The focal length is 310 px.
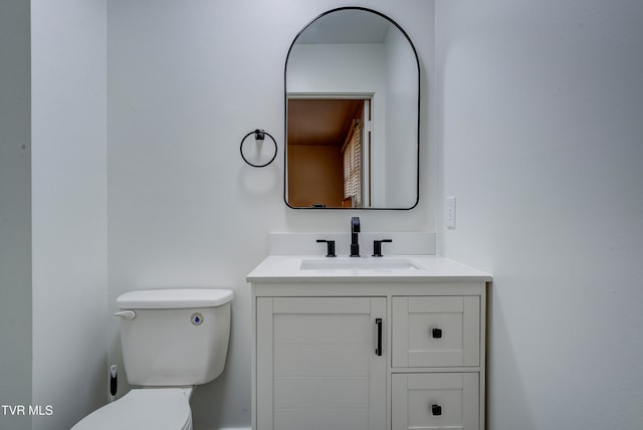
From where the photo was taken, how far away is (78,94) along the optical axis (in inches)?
51.6

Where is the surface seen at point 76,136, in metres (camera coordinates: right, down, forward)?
(-1.03, -0.33, 1.30)

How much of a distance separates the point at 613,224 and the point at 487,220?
453mm

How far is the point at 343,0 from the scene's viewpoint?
58.5 inches

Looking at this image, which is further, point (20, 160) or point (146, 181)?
point (146, 181)

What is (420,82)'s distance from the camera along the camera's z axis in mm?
1510

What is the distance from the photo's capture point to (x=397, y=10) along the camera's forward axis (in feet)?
4.95

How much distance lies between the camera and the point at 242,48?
1483mm

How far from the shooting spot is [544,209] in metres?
0.78

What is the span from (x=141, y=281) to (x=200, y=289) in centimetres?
31

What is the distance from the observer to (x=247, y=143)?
149 cm

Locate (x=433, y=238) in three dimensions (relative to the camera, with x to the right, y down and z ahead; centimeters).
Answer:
(54, 11, 149)

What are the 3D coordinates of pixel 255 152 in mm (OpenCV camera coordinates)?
(-317, -303, 1486)

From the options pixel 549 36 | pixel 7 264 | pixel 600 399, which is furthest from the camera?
pixel 7 264

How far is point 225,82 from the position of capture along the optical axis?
1.48 meters

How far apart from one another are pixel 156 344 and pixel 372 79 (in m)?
1.52

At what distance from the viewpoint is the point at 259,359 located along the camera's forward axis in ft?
3.26

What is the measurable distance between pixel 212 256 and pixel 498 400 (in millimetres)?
1258

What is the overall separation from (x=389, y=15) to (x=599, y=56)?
1.13 metres

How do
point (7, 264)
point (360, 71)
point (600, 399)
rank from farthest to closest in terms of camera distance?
1. point (360, 71)
2. point (7, 264)
3. point (600, 399)

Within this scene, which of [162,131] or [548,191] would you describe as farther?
[162,131]

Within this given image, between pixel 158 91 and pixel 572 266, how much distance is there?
171 cm

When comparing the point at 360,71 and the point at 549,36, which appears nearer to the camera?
the point at 549,36
